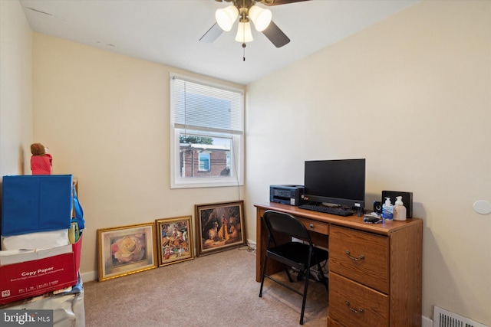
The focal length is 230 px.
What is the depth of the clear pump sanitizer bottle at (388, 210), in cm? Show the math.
Endpoints: (387, 197), (387, 220)
True size ≈ 16.8 cm
Apparent size = 220 - 197 = 23 px
Depth = focal length * true size / apparent size = 230 * 16.8 / 23 = 168.0 cm
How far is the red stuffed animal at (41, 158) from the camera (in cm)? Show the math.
Endpoints: (39, 142), (39, 174)
True size ≈ 22.6 cm
Apparent size = 174 - 142 = 32 px
Depth = focal length * true size / apparent size = 230 * 22.6 / 32 = 162.4 cm
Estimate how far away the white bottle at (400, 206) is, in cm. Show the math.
Endpoints: (399, 196), (399, 221)
True size ≈ 18.1 cm
Apparent size = 221 - 196 = 25 px
Depth = focal length * true size / apparent size = 230 * 18.1 / 25 = 166.5 cm
